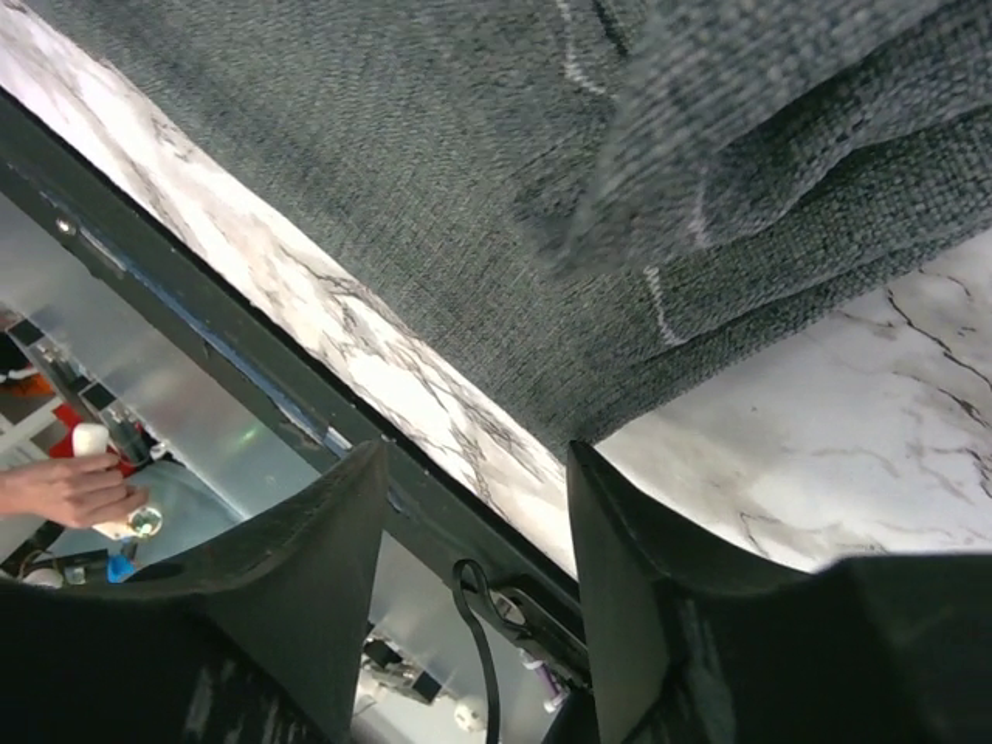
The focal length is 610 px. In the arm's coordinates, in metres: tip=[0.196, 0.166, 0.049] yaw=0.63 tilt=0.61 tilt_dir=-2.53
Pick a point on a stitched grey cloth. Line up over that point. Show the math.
Stitched grey cloth: at (752, 158)
Going straight down, the gripper lands at: (524, 397)
Gap right in the picture ≈ 0.040 m
Gap up in the picture ≈ 0.091 m
Picture right, in the arm's axes = (cos(yaw), sin(yaw)) = (cos(0.63), sin(0.63)) = (0.808, 0.589)
Picture up, in the arm's axes = (-sin(yaw), cos(yaw)) = (-0.589, 0.808)
Move = gap right × picture right + gap up × picture up = 0.040 × (0.808, 0.589) + 0.091 × (-0.589, 0.808) = (-0.021, 0.097) m
Target = tip + move = (0.196, 0.166) + (-0.021, 0.097) = (0.175, 0.263) m
Length of the move = √((-0.021)² + 0.097²) = 0.099 m
Lined up before the move (within 0.02 m)? 0.099 ≥ 0.02, so no
